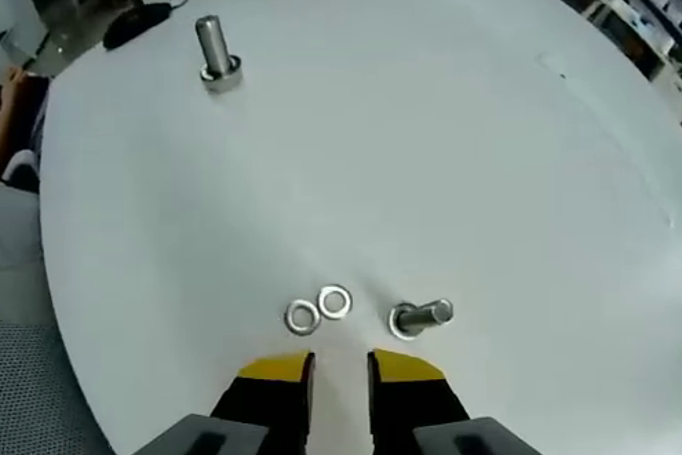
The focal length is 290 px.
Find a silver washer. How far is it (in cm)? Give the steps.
Pixel: (331, 290)
Edge pixels: (334, 284), (334, 319)
Apparent size = 319 − 284 = 35 px
True size ≈ 1.9 cm
Distance = focal length × true size ÷ apparent size = 290 × 1.9 ÷ 35 = 15.7 cm
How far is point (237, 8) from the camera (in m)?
0.281
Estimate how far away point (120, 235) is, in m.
0.167
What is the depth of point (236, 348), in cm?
14.3
